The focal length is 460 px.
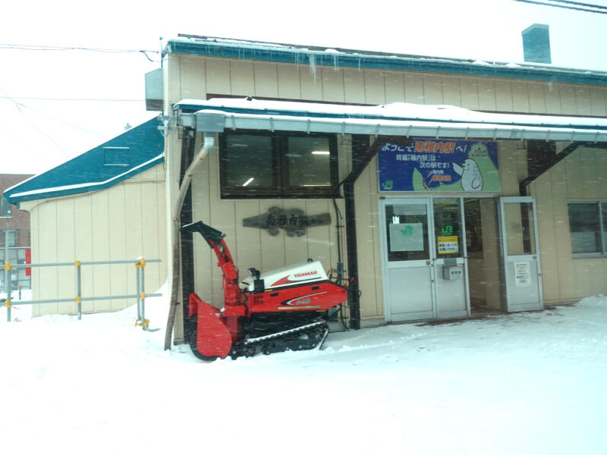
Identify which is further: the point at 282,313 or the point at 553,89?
the point at 553,89

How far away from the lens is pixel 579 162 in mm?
9050

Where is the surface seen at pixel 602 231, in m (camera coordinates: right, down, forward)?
(5.90, 0.08, 9.17)

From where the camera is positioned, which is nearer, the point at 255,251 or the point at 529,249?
the point at 255,251

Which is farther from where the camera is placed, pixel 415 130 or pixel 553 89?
pixel 553 89

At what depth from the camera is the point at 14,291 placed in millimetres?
20327

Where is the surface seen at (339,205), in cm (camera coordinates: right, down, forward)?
(58, -36, 742)

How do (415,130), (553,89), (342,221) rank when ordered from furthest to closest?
1. (553,89)
2. (342,221)
3. (415,130)

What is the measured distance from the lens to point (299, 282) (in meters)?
5.97

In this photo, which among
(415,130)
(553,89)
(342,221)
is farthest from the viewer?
(553,89)

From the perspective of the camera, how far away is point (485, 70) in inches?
319

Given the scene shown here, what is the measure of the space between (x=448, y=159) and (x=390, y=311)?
284cm

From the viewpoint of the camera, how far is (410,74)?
25.8 feet

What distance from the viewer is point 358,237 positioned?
7.49m

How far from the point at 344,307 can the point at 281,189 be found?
2.11 m

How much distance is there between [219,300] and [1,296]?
15.3 meters

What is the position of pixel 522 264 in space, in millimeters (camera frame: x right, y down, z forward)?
(3977, 669, 8442)

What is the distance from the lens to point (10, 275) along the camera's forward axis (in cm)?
776

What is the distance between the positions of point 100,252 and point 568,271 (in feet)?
30.9

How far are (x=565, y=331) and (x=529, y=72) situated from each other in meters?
4.60

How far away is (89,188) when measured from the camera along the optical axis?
992 cm

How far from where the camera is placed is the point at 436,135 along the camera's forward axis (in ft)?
20.4

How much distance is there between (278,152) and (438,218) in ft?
10.3
